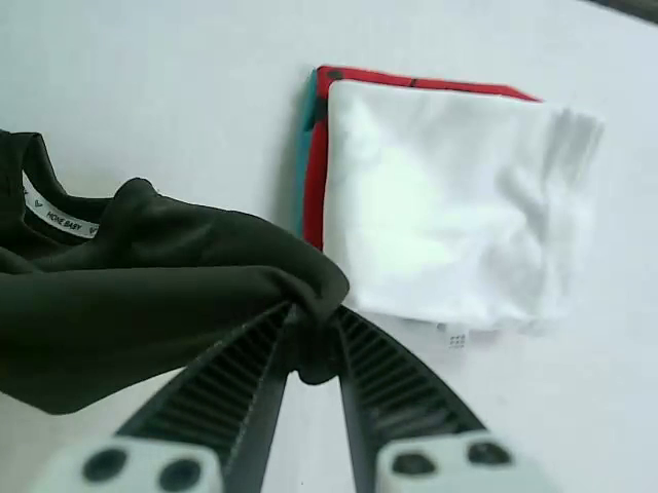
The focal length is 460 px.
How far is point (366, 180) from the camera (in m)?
0.245
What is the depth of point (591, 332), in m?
0.326
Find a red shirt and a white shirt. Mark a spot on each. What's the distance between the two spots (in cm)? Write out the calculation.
Red shirt: at (318, 175), depth ~ 26.6 cm
White shirt: at (452, 206), depth ~ 25.7 cm
Gap in the image plane ~ 7.7 cm
Depth gap = 26.6 - 25.7 = 0.9 cm
Straight-line distance = sqrt(gap in the image plane**2 + depth gap**2) = sqrt(7.7**2 + 0.9**2) = 7.8 cm
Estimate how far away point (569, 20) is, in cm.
36.5
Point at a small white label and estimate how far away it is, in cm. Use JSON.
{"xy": [58, 219], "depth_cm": 23.3}
